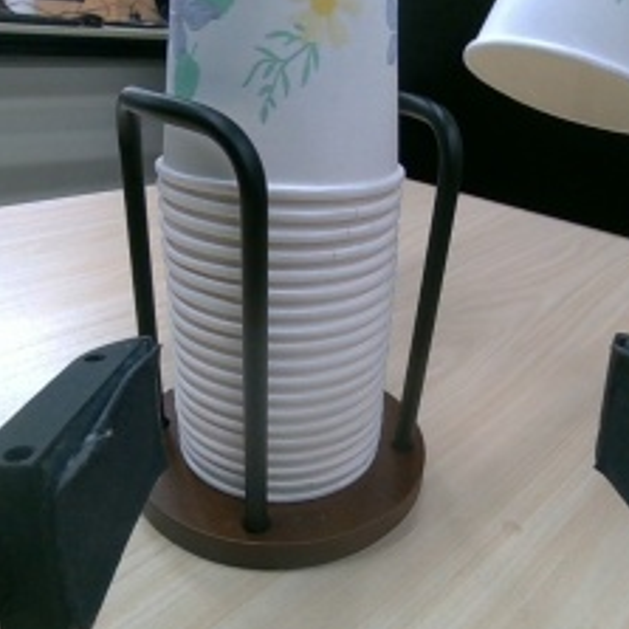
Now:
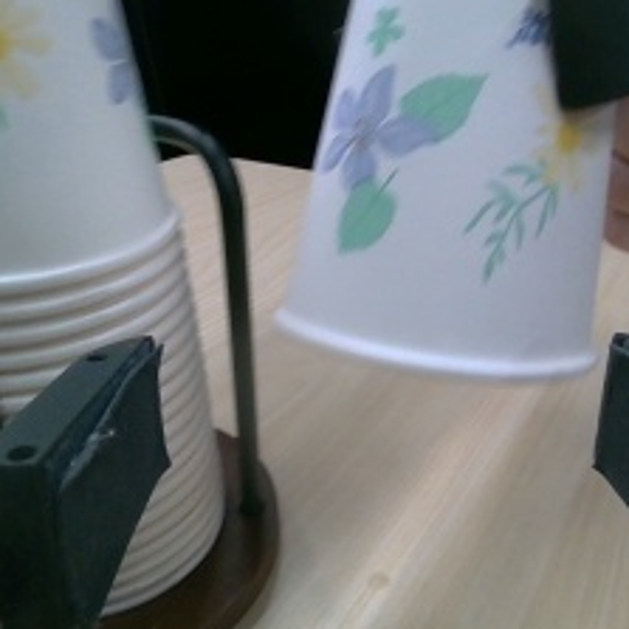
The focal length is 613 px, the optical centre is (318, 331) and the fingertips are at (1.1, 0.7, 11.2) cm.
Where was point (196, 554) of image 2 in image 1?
[358, 468]
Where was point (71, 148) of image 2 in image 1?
[356, 92]
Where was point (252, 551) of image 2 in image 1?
[403, 479]
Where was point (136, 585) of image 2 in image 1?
[310, 480]
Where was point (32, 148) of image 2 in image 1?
[331, 87]
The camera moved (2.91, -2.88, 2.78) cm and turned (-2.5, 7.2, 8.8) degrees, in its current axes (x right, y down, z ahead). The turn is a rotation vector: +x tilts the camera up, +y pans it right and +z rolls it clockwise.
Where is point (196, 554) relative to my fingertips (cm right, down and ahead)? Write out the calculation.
Same point in image 1: (358, 468)
Lens distortion: small
Corrected for the turn = (358, 468) rotated by (2.5, -7.2, -8.8) degrees = (299, 438)
Disparity in y = 438 - 554 = -116 px
Pixels from centre = 438 - 331 = 107 px
Depth = (focal length × move down - pixels from centre × move ahead) / disparity = (613 × (-2.88) - 107 × 2.78) / (-116) = (-1765.44 - 297.46) / (-116) = -2062.9 / (-116) = 17.8 cm
Right of the camera = (x - centre x) × depth / focal length = (196 - 318) × 17.8 / 613 = -3.5 cm
Down from the camera = (y - centre y) × depth / focal length = (554 - 331) × 17.8 / 613 = 6.5 cm
Offset = (right, down, depth) - fingertips = (-3.5, 6.5, 17.8) - (1.1, 0.7, 11.2) = (-4.6, 5.8, 6.6) cm
Would closing now pinch that exact spot? no
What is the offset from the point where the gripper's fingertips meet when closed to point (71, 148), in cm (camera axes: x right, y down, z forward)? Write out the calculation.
Same point in image 1: (356, 92)
Lens distortion: small
Corrected for the turn = (356, 92) rotated by (2.5, -7.2, -8.8) degrees = (239, 63)
Disparity in x = 239 - 71 = 168 px
Pixels from centre = 239 - 318 = -79 px
Depth = (focal length × move right - pixels from centre × move ahead) / disparity = (613 × 2.91 - (-79) × 2.78) / 168 = (1783.83 - (-219.62)) / 168 = 2003.45 / 168 = 11.9 cm
Right of the camera = (x - centre x) × depth / focal length = (71 - 318) × 11.9 / 613 = -4.8 cm
Down from the camera = (y - centre y) × depth / focal length = (148 - 331) × 11.9 / 613 = -3.6 cm
Offset = (right, down, depth) - fingertips = (-4.8, -3.6, 11.9) - (1.1, 0.7, 11.2) = (-5.9, -4.3, 0.7) cm
Would closing now pinch that exact spot? no
